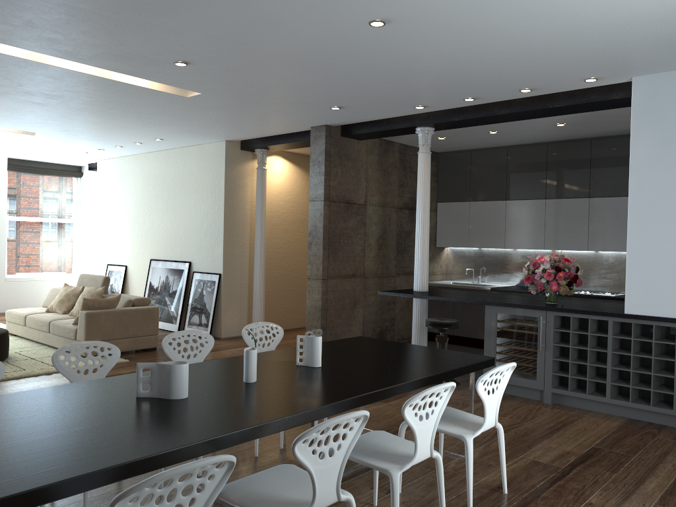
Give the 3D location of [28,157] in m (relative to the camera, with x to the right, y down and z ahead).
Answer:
(-6.04, -1.88, 11.43)

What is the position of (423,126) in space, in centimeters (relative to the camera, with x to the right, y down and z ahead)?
(101, -150, 691)

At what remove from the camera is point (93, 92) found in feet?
20.0

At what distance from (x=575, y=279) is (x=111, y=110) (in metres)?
5.51

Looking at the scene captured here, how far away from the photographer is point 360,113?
675 centimetres

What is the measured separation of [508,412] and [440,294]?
170cm

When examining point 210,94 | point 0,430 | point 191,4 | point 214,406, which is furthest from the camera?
point 210,94

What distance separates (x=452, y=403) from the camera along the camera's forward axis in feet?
18.2

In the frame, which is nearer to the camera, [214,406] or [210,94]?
[214,406]

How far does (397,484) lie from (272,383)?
840 mm

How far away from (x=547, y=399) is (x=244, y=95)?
428cm

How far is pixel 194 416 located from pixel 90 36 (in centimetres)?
323

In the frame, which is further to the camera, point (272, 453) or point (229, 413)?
point (272, 453)

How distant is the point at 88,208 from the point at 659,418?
1112 cm

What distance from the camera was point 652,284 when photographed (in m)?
4.98

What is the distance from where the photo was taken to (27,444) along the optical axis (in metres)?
2.13

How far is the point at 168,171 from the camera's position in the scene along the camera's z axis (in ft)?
32.2

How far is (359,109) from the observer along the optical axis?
655 centimetres

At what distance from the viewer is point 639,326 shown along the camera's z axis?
207 inches

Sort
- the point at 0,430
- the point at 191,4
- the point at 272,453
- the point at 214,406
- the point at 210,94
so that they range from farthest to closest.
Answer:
the point at 210,94, the point at 272,453, the point at 191,4, the point at 214,406, the point at 0,430

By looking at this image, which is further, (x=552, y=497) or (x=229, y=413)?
(x=552, y=497)

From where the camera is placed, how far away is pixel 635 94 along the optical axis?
16.6 ft

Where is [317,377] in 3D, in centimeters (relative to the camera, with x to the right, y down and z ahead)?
(-12, 70, 331)
